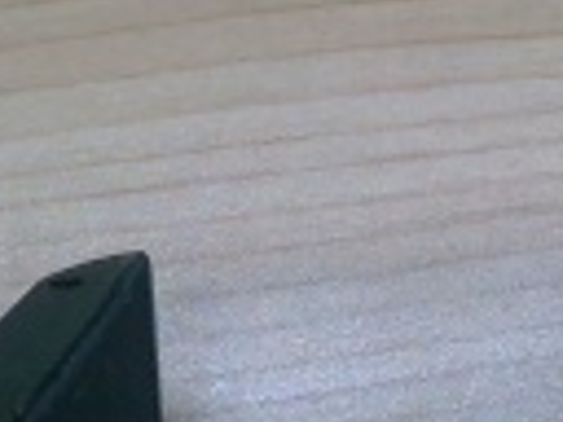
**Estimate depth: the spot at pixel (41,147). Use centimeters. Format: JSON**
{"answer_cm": 13.4}

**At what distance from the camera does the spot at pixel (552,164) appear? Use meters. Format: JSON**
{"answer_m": 0.131}

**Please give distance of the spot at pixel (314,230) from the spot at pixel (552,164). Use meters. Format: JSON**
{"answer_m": 0.035}

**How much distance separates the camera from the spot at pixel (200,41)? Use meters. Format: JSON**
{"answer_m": 0.143}

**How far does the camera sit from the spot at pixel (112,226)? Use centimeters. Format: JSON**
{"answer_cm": 12.7}

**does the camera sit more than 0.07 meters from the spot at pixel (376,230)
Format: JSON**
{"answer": true}

